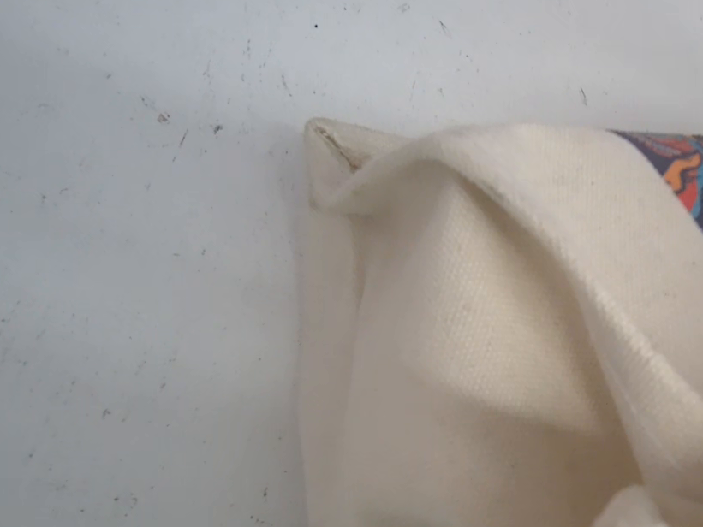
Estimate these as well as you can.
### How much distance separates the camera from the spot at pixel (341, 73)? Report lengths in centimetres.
29.8 cm.

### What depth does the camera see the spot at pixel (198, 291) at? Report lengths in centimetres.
22.0 cm.

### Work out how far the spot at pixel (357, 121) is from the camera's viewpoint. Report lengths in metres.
0.290 m.

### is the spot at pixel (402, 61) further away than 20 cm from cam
Yes.

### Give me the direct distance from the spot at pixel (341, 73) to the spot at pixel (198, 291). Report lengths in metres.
0.130 m.

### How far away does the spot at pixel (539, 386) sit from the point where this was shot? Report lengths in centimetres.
10.7 cm.

